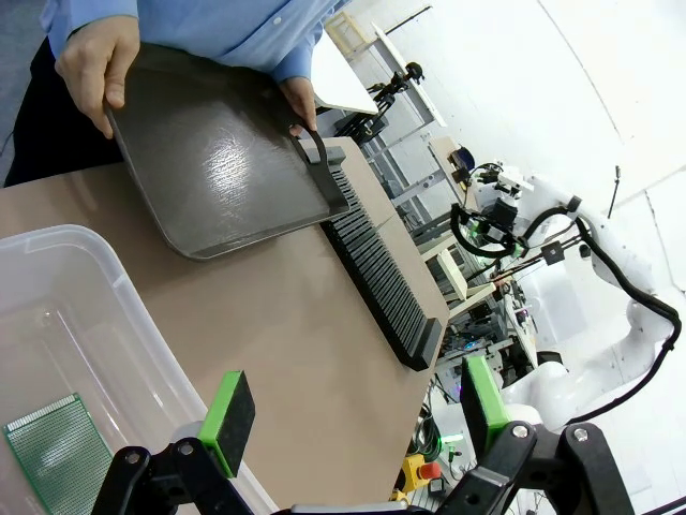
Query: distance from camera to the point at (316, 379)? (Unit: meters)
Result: approximately 0.525 meters
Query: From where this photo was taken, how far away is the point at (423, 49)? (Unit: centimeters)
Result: approximately 367.3 centimeters
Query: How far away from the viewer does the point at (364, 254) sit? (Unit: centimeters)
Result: approximately 77.7 centimeters
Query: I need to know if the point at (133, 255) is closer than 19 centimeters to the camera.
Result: no
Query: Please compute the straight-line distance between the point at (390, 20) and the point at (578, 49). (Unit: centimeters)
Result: approximately 206.2 centimeters
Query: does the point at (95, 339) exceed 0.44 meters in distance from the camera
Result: no
